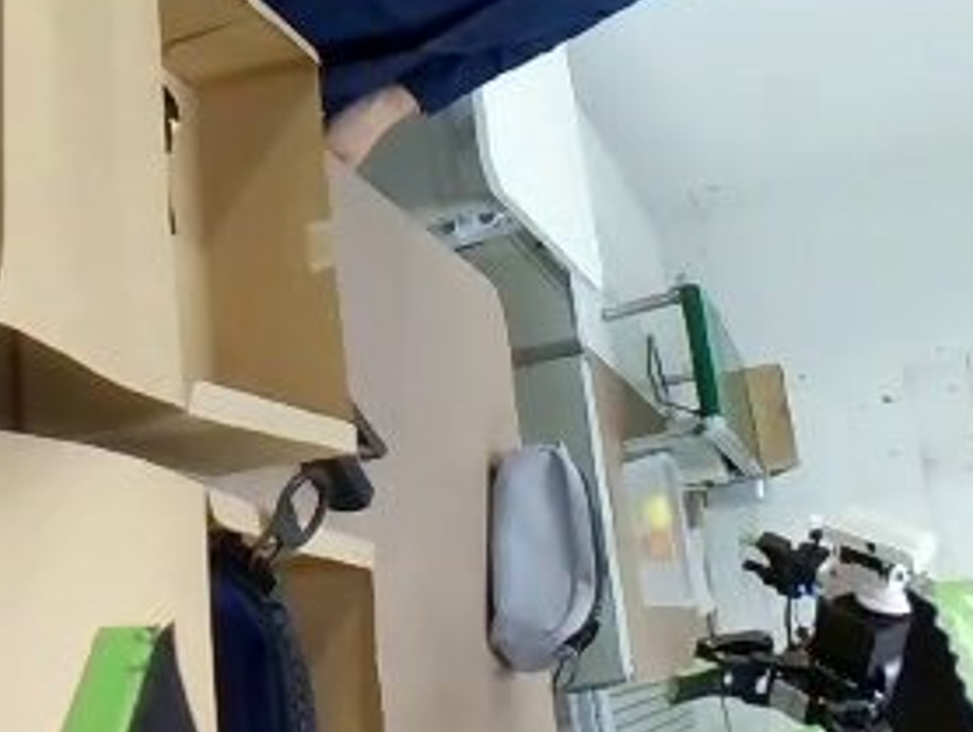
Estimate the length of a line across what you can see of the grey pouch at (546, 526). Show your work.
Real size ≈ 20.9 cm
Endpoints: (546, 446), (546, 667)
Size in pixels = 667 - 446 = 221 px
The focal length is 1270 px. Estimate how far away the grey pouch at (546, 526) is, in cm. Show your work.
Depth = focal length * real size / size in pixels = 1270 * 20.9 / 221 = 120.1 cm
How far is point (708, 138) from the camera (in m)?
3.768
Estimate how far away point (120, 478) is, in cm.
46.2
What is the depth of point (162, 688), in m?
0.128
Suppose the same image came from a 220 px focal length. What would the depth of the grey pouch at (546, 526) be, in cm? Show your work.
Depth = focal length * real size / size in pixels = 220 * 20.9 / 221 = 20.8 cm
